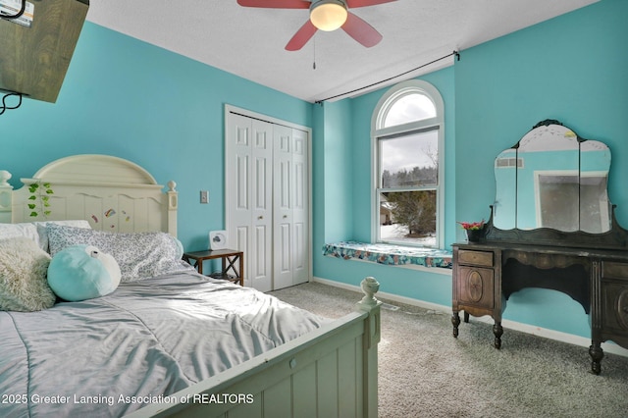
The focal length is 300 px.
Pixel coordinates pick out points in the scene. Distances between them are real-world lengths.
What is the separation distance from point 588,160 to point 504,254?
996mm

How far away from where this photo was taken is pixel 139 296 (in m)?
1.58

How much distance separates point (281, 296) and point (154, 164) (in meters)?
2.06

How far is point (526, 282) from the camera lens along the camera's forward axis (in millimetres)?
2615

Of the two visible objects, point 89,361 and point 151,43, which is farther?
point 151,43

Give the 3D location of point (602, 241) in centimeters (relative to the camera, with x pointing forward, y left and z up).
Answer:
(229, -219, -25)

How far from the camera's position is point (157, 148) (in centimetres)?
290

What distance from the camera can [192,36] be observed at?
9.00 ft

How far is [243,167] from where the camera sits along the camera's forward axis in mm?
3652

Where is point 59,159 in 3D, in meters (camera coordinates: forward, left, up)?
(2.24, 1.89, 0.37)

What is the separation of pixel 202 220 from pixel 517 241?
306 cm

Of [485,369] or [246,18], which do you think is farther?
[246,18]

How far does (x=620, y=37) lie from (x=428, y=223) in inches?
91.7

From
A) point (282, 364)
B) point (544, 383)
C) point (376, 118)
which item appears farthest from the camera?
point (376, 118)

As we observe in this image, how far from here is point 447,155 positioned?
363cm

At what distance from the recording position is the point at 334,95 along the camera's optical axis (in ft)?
13.7

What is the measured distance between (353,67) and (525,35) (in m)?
1.60

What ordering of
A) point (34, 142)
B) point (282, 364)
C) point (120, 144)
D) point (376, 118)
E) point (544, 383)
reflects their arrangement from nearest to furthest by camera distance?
point (282, 364) → point (544, 383) → point (34, 142) → point (120, 144) → point (376, 118)

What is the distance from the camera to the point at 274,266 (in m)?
4.00

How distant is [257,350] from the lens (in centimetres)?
104

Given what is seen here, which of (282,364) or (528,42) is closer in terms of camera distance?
(282,364)

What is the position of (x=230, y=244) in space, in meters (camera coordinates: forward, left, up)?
(3.50, 0.97, -0.42)

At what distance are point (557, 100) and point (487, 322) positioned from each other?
206 centimetres
